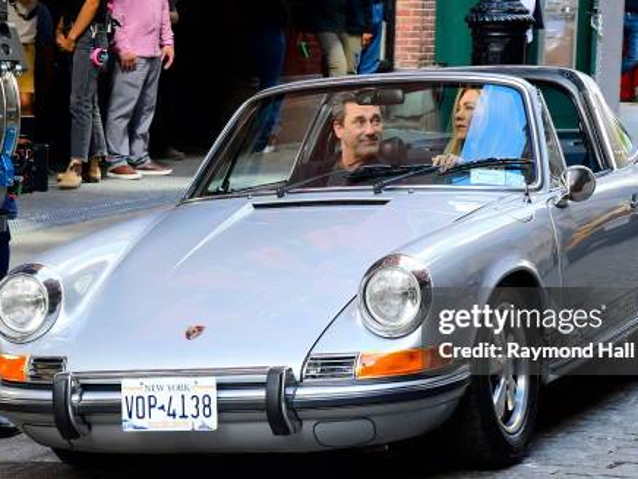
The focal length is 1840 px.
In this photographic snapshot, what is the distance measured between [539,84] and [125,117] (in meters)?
6.61

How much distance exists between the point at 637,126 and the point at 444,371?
15.2 m

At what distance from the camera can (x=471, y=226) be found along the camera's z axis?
6.73m

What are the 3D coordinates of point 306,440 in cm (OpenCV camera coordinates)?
(-4, 67, 615)

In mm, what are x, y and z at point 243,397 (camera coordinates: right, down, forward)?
(-249, 521, 6081)

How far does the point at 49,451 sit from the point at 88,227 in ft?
16.3

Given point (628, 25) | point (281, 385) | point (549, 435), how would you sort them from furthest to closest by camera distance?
point (628, 25)
point (549, 435)
point (281, 385)

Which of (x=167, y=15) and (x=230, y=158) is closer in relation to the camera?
(x=230, y=158)

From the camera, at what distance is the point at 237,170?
25.7 ft

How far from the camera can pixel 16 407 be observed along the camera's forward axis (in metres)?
6.45

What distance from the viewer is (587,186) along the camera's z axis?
7.40 meters

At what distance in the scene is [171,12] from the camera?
1509cm

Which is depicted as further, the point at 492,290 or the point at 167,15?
the point at 167,15

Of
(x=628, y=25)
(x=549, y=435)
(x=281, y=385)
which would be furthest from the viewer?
(x=628, y=25)

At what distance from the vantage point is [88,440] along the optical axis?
6.32 m

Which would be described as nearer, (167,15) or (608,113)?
(608,113)

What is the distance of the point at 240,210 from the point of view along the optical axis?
739 centimetres

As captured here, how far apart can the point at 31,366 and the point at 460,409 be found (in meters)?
1.52

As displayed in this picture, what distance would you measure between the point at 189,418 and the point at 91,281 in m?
0.93

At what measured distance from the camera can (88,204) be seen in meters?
13.2

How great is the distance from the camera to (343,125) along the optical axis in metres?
7.71

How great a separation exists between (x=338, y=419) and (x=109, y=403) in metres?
0.79

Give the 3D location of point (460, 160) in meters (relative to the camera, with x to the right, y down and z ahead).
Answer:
(0.57, -0.32, 7.48)
